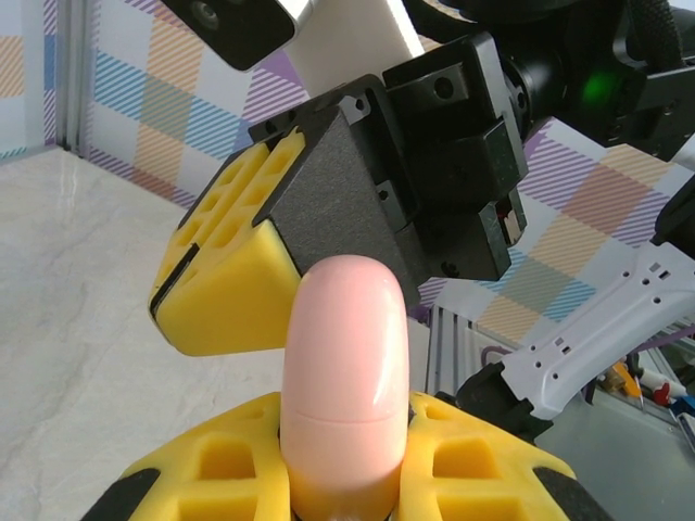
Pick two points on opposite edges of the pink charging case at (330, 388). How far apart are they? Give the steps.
Physical size ≈ 1.9 cm
Edge pixels: (281, 388), (408, 388)
Size in the image = 408 − 281 = 127 px
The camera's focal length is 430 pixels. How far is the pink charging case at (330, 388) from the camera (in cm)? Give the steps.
Depth = focal length × physical size ÷ size in the image = 430 × 1.9 ÷ 127 = 6.4 cm
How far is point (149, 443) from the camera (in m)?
0.401
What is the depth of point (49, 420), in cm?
38.3
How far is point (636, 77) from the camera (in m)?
0.169
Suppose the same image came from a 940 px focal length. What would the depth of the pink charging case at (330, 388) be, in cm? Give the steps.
Depth = focal length × physical size ÷ size in the image = 940 × 1.9 ÷ 127 = 14.1 cm
